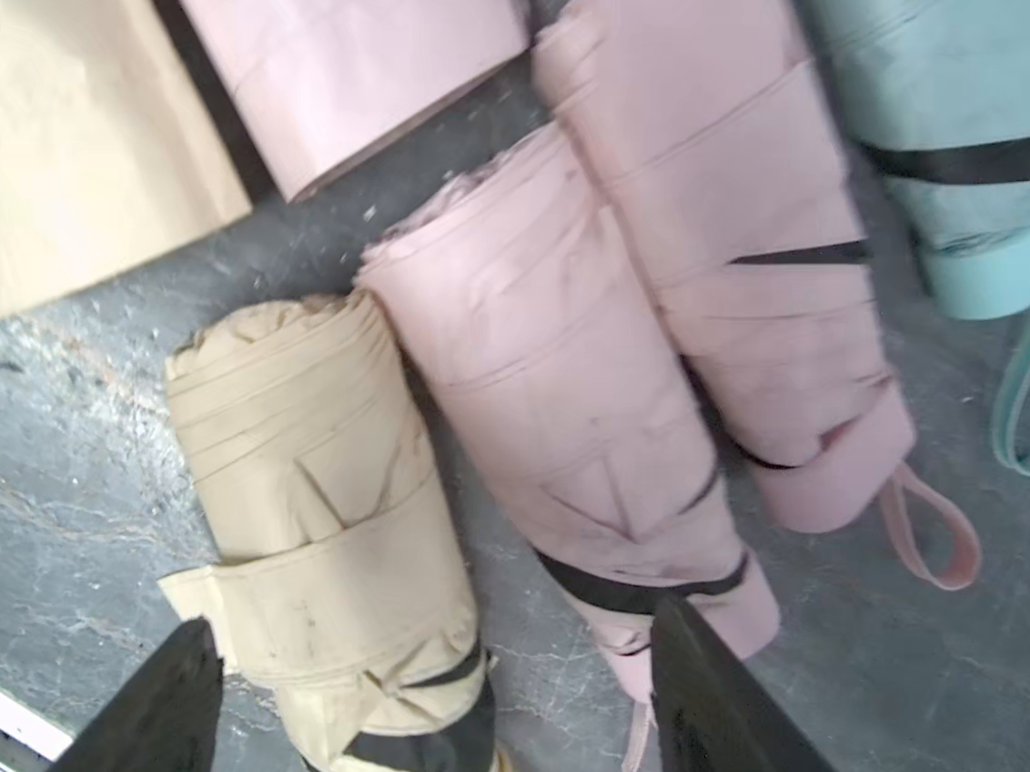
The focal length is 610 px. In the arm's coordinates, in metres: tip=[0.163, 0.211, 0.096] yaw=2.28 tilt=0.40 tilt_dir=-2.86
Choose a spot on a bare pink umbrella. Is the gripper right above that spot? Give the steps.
Bare pink umbrella: pixel (678, 81)
Spot straight below the gripper: (395, 540)
Gap right in the image ≈ 0.068 m
Gap up in the image ≈ 0.100 m
Image right, in the arm's axes = (cos(yaw), sin(yaw)) = (cos(2.28), sin(2.28)) = (-0.651, 0.759)
Image up, in the arm's axes = (-sin(yaw), cos(yaw)) = (-0.759, -0.651)
Move = gap right · image right + gap up · image up = 0.068 · (-0.651, 0.759) + 0.100 · (-0.759, -0.651) = (-0.120, -0.013) m
New position = tip + move = (0.163, 0.211) + (-0.120, -0.013) = (0.043, 0.198) m
Length of the move = √((-0.120)² + (-0.013)²) = 0.121 m
Lined up (within 0.02 m)? 0.121 ≥ 0.02, so no
